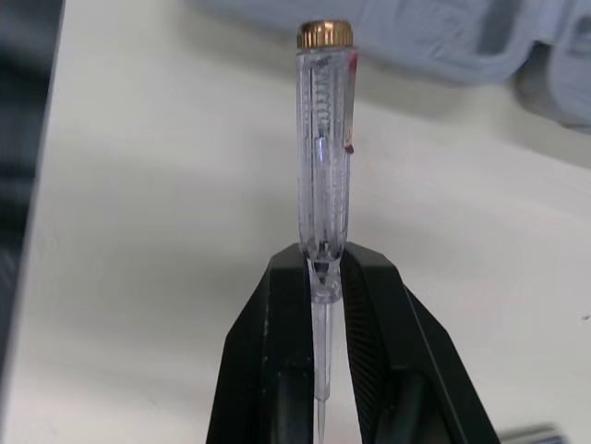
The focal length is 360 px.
> Camera distance of point (363, 381)?
Roughly 0.071 metres.
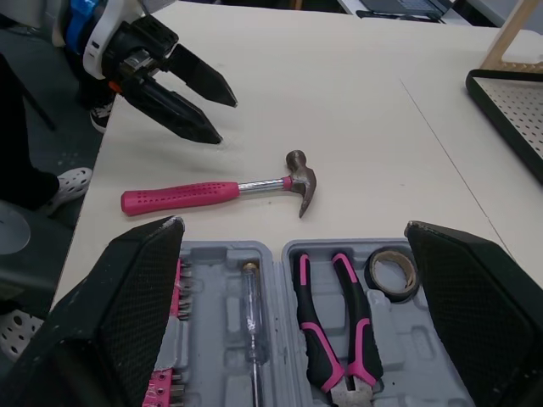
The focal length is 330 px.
> Camera distance of point (25, 308)?
Roughly 0.362 metres.
